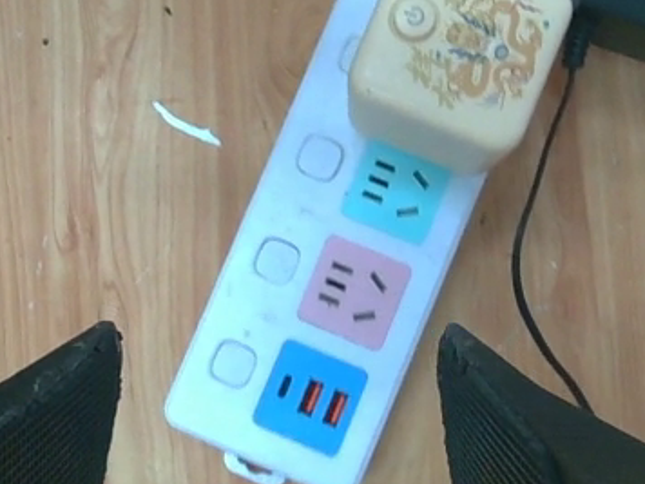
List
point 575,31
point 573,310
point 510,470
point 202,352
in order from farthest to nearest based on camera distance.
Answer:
point 573,310 > point 202,352 > point 575,31 > point 510,470

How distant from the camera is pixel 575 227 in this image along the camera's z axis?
31.8cm

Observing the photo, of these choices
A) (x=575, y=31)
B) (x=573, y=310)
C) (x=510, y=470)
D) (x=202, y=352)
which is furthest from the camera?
(x=573, y=310)

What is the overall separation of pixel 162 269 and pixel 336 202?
0.084 metres

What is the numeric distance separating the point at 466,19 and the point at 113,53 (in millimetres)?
168

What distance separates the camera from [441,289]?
12.56 inches

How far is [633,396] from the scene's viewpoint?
1.021 feet

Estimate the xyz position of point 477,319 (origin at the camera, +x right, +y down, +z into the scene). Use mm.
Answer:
(63, 32, 317)

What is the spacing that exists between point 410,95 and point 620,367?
15.3 centimetres

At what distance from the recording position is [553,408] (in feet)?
0.331

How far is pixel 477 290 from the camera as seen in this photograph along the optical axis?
1.045 ft

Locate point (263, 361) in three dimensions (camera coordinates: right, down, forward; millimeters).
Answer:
(-22, 44, 290)

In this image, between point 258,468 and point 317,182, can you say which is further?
point 258,468

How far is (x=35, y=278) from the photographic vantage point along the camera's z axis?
32.9cm

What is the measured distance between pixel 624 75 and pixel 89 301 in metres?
0.242

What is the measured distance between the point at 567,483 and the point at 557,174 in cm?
26.0

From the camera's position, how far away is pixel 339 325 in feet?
0.950

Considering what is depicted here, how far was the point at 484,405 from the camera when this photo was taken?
106 mm

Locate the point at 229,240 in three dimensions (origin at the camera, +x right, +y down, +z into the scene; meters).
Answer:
(-0.039, -0.001, 0.326)

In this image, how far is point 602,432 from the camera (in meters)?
0.091

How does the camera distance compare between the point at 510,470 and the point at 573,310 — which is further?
the point at 573,310

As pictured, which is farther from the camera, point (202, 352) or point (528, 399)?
point (202, 352)

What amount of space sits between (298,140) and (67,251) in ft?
0.369
